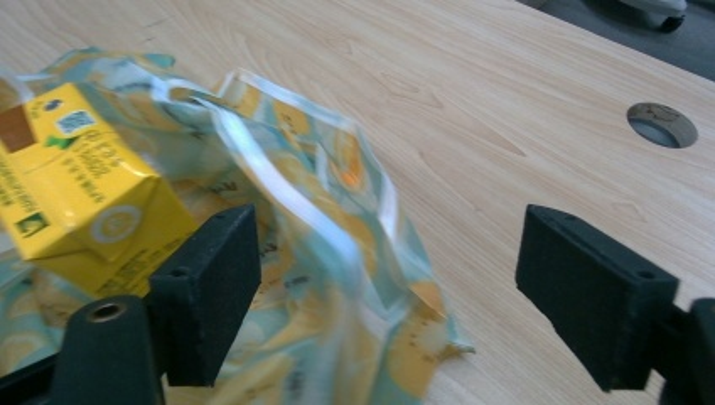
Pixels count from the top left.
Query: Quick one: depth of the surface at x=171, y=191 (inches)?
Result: 4.8 in.
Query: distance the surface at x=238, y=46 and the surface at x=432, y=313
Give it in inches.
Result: 11.1 in.
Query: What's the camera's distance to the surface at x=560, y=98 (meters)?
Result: 0.294 m.
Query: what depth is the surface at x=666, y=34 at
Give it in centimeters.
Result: 133.6 cm.
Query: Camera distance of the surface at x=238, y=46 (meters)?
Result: 0.326 m.
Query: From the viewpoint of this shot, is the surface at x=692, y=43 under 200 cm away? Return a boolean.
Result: True
